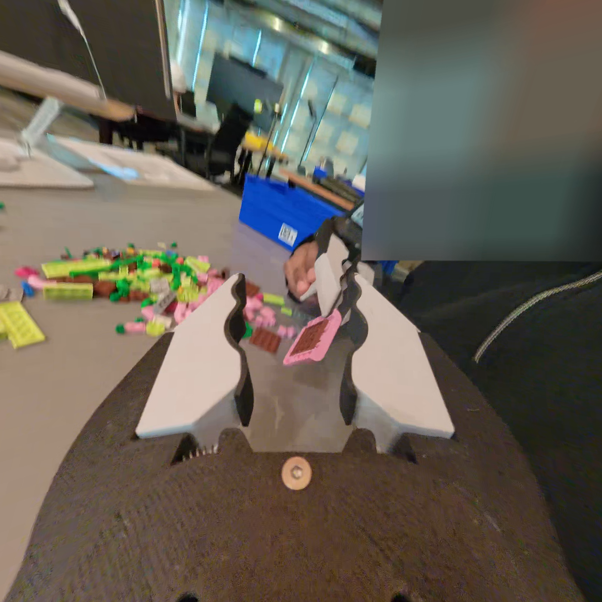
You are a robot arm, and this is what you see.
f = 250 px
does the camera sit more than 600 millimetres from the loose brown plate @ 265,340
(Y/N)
N.
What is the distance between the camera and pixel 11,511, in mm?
About 119 millimetres.
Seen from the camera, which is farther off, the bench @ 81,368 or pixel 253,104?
Pixel 253,104.
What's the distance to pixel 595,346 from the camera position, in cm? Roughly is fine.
About 18 centimetres.
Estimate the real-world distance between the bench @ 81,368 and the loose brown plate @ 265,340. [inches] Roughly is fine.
About 6 inches.
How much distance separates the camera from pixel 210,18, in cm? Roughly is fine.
About 498 centimetres.
